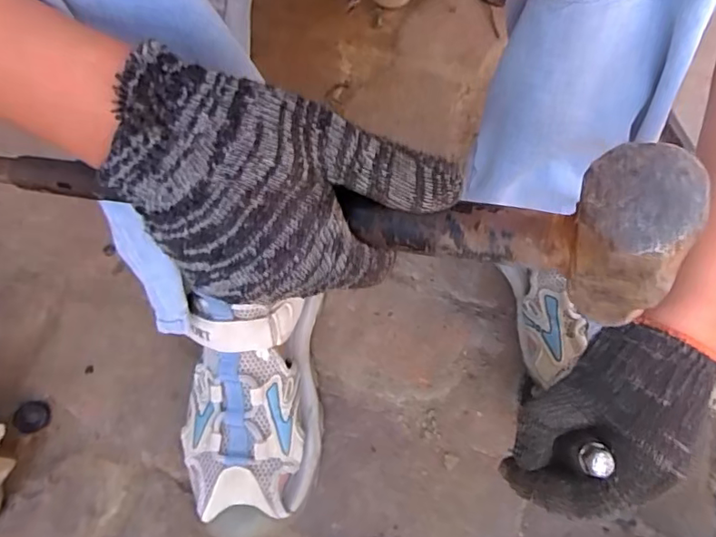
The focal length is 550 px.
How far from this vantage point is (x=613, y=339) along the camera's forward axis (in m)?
0.280

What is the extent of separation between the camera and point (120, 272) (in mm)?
526

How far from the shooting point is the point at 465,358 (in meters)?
0.483

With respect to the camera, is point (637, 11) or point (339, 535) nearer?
point (637, 11)

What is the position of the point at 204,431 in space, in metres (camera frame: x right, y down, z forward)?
(-0.112, 0.120, 0.418)

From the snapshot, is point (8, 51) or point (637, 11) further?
point (637, 11)

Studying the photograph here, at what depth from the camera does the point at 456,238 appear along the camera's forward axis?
21.8 cm

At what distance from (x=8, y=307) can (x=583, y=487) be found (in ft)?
1.647

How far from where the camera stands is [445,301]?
1.638 ft

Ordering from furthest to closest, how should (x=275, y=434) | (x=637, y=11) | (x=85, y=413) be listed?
(x=85, y=413) → (x=275, y=434) → (x=637, y=11)

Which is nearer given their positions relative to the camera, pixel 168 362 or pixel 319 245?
pixel 319 245

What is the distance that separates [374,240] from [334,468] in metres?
0.287

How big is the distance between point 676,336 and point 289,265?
0.634 feet

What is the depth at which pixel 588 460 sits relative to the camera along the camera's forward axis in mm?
257

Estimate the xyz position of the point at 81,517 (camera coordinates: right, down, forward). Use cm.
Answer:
(-21.6, 19.6, 45.4)

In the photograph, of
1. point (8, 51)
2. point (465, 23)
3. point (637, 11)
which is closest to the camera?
point (8, 51)

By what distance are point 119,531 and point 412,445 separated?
239 millimetres

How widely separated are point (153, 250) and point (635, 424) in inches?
11.06

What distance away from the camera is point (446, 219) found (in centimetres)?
21.9

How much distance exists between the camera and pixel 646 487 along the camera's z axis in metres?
0.250

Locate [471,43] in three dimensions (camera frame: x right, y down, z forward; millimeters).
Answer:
(126, -251, 604)

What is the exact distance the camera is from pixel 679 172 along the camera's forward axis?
156 millimetres

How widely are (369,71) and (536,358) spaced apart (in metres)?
0.362
